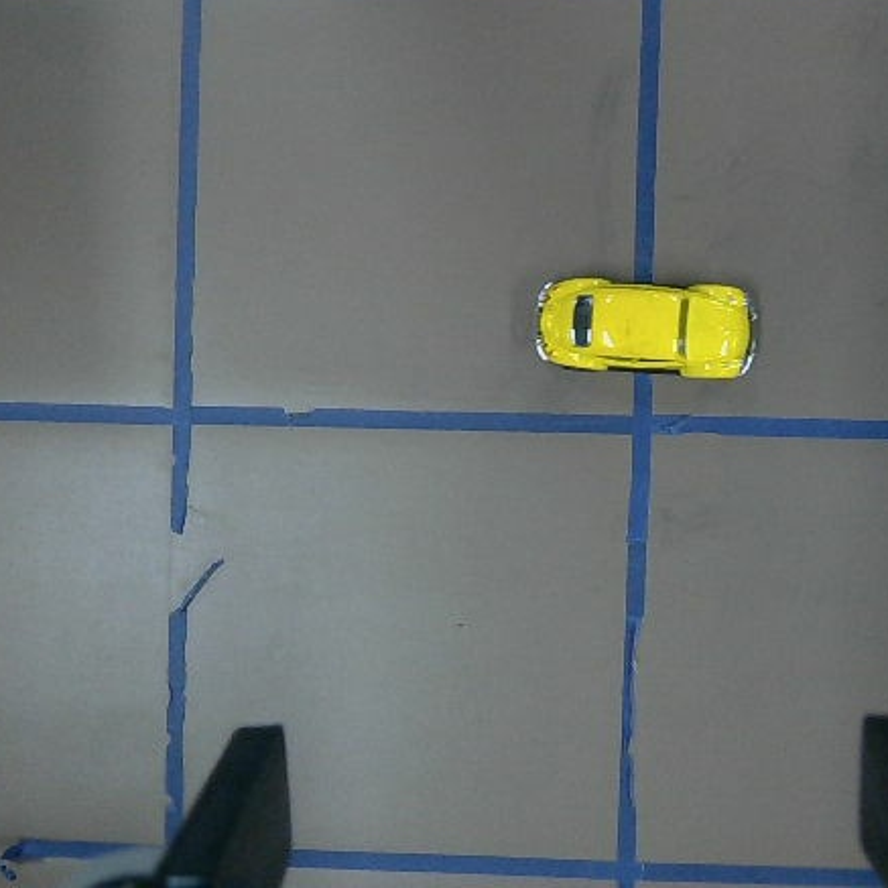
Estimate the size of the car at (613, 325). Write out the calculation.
Physical size ≈ 11.2 cm
Opposite edges: (536, 322), (755, 333)
Size in the image = √((755 − 536)² + (333 − 322)²) = 219 px
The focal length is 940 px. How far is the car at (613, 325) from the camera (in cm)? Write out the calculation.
Depth = focal length × physical size ÷ size in the image = 940 × 11.2 ÷ 219 = 48.1 cm
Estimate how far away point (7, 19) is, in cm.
50.5
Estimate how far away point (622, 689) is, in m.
0.505
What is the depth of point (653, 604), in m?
0.504
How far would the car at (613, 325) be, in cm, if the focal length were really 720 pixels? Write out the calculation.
Depth = focal length × physical size ÷ size in the image = 720 × 11.2 ÷ 219 = 36.8 cm
